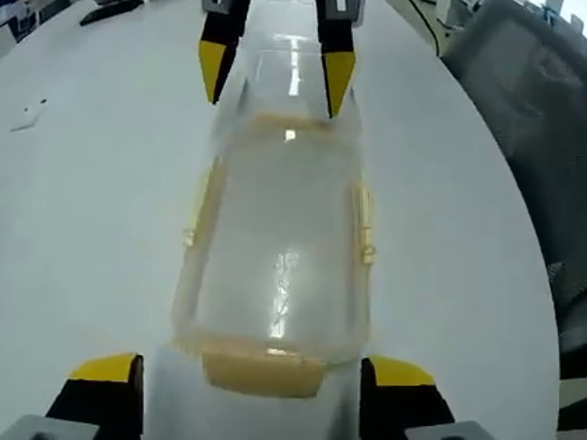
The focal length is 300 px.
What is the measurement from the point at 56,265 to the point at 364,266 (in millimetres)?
220

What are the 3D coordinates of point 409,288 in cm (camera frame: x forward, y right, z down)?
(17.7, 7.6, 4.3)

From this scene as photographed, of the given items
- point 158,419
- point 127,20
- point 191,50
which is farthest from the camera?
point 127,20

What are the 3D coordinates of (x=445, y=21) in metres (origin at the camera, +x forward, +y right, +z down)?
(2.648, 1.965, -2.390)

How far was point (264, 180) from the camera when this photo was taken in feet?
0.701

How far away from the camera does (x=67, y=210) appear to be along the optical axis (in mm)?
190

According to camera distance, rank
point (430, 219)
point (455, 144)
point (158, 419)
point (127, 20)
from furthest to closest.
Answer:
point (127, 20), point (455, 144), point (430, 219), point (158, 419)

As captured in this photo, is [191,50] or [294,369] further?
[191,50]

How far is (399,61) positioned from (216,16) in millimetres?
281

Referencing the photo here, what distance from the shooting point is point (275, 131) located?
243mm

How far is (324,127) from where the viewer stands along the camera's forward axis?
9.89 inches

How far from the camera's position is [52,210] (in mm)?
189

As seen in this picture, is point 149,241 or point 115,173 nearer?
point 149,241

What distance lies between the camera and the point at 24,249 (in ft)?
0.548

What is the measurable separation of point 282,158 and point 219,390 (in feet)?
0.555

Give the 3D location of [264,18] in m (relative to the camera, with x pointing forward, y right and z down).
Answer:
(0.407, -0.037, -0.335)

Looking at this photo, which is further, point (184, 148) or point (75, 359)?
point (184, 148)

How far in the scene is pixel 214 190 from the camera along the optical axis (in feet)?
0.676

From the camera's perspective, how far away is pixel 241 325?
0.158 m

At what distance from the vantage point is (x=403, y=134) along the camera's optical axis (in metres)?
0.257

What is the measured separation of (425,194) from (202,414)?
21.7 cm

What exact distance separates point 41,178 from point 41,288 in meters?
0.124

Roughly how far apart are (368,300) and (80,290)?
190 millimetres
